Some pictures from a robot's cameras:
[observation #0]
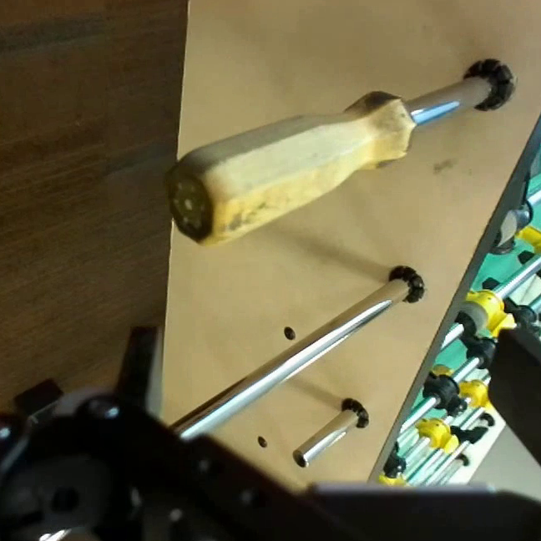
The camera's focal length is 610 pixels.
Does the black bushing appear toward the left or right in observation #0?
right
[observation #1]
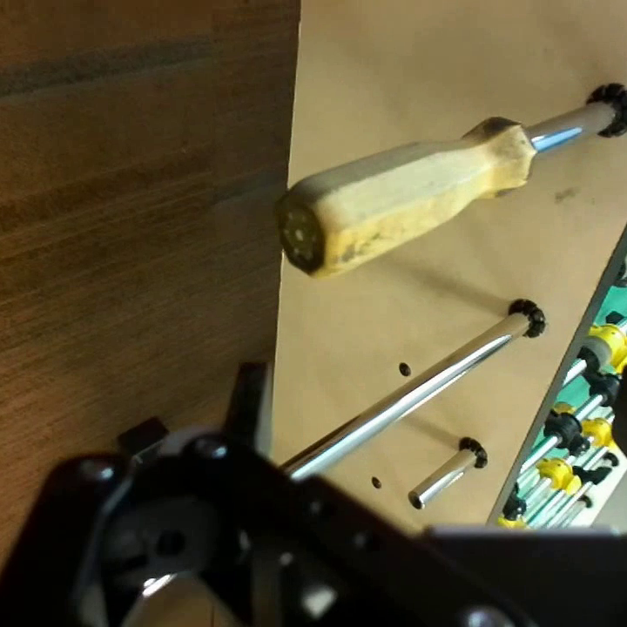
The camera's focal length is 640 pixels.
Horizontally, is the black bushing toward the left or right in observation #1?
right
